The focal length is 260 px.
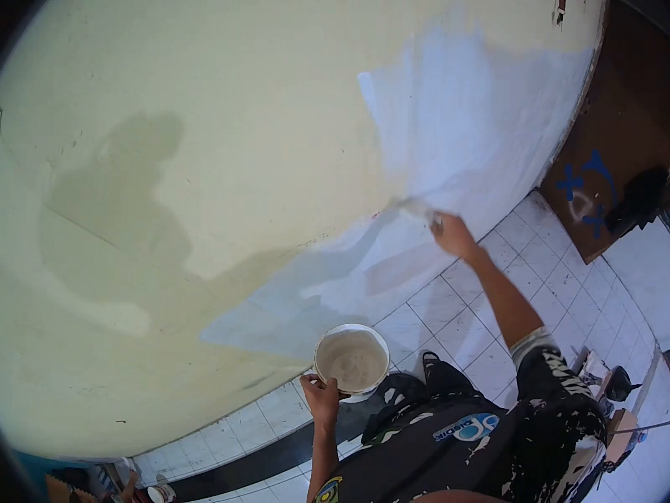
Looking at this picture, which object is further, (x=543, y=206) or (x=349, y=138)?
(x=543, y=206)

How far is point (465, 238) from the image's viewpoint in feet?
1.56

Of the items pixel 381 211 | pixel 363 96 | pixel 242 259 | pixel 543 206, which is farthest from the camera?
pixel 543 206

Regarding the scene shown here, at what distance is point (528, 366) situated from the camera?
0.28 meters

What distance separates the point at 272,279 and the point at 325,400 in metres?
0.29

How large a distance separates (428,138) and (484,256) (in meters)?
0.29

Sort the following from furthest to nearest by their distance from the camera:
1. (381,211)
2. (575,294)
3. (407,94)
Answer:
(575,294) → (381,211) → (407,94)

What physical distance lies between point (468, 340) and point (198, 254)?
5.169 ft

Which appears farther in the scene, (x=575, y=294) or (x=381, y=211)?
(x=575, y=294)

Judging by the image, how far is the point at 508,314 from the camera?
382mm

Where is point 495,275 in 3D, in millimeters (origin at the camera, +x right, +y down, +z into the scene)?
(300, 46, 415)

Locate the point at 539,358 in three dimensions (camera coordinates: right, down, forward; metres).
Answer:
(0.295, 0.160, 0.263)

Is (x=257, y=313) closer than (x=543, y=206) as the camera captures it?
Yes

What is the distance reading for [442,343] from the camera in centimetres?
141.5

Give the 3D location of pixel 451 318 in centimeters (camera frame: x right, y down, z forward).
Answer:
(72.8, 42.7, 146.6)

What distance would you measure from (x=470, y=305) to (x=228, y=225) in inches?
61.12

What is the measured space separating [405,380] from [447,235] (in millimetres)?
1104

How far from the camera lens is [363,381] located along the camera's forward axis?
690mm

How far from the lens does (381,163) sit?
0.49 metres

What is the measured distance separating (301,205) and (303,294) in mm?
324

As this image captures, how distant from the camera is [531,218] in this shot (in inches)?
65.90

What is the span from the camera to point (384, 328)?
5.138 ft

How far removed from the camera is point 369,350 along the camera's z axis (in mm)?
750
